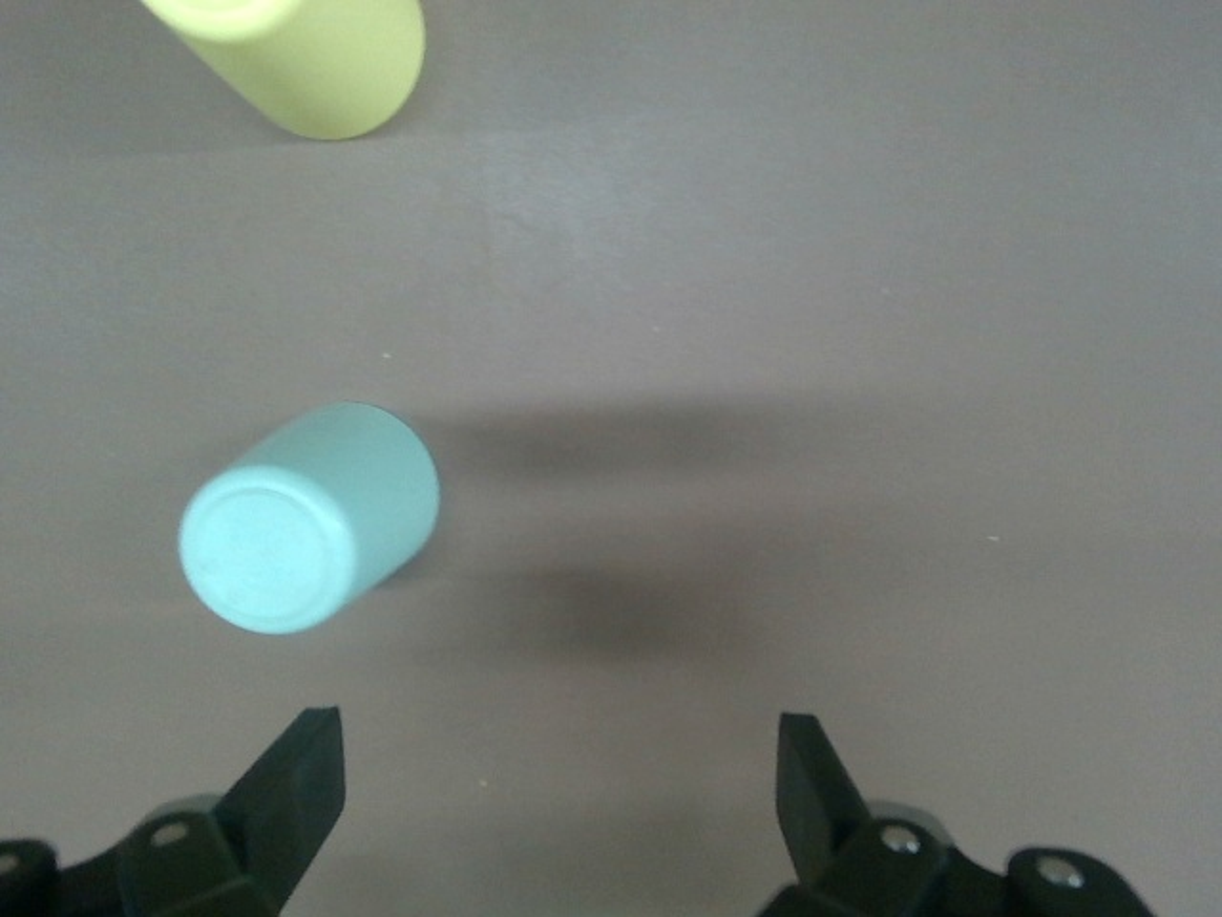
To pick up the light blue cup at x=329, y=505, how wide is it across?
6.0 centimetres
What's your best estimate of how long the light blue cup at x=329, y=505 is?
10.1 centimetres
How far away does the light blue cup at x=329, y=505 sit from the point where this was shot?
23.0 centimetres
